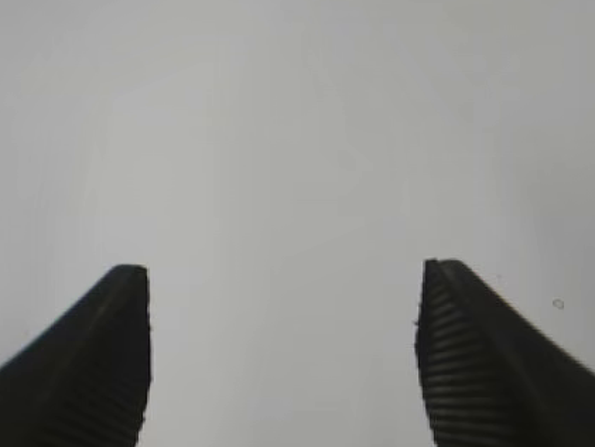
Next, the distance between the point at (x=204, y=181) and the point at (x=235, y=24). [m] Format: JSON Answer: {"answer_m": 0.139}
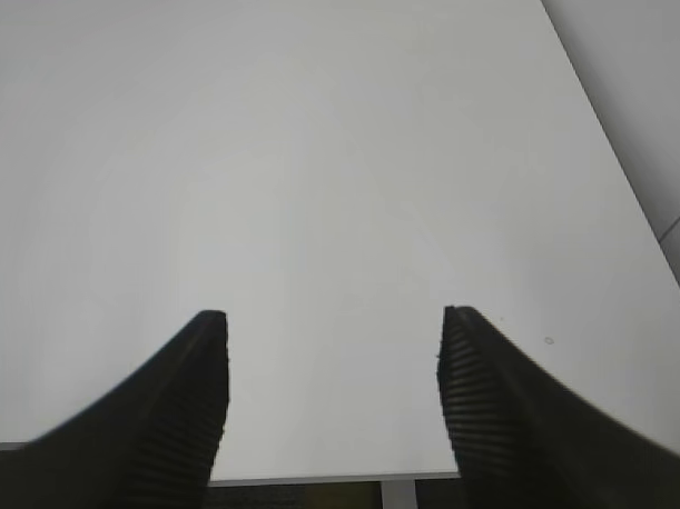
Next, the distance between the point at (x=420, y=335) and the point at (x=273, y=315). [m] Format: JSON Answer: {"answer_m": 0.104}
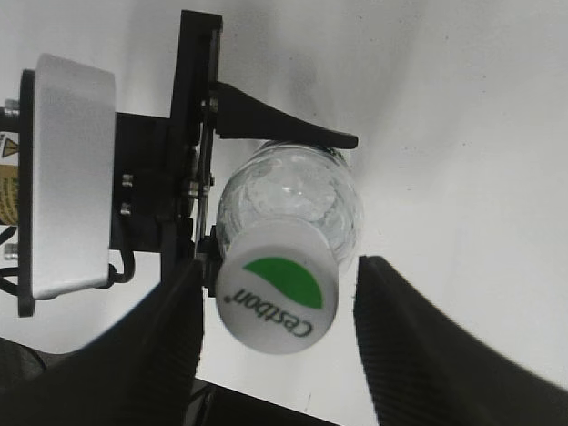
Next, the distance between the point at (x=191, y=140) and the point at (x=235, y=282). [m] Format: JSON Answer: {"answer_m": 0.117}
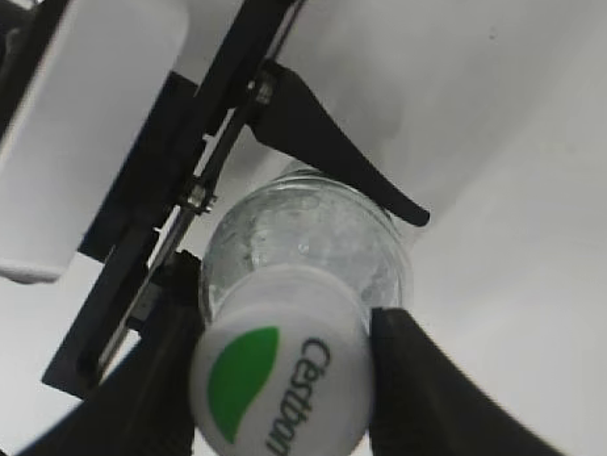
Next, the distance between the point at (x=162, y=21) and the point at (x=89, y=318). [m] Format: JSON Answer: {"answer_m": 0.133}
